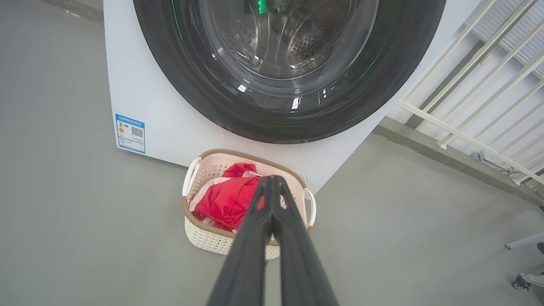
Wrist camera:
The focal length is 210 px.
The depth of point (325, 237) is six hundred fifty-eight millimetres.
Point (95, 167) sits four hundred sixty-eight millimetres from the camera.
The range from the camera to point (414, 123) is one thousand five hundred twenty-three millimetres.
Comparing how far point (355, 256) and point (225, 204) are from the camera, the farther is point (355, 256).
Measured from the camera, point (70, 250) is three hundred fifty-one millimetres away.
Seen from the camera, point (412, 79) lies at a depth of three hundred ninety-seven millimetres.
